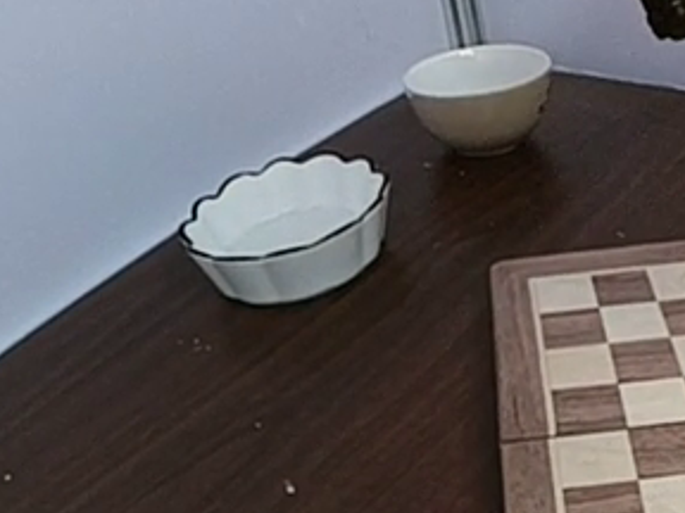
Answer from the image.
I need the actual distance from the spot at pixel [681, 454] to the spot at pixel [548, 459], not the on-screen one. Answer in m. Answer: about 0.055 m
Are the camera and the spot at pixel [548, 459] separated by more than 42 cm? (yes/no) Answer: no
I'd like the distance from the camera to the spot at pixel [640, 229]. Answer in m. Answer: about 0.487 m
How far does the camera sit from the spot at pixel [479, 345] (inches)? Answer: about 16.8 in
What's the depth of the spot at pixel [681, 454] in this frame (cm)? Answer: about 29.5 cm
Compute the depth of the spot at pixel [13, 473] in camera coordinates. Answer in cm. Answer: about 42.5 cm
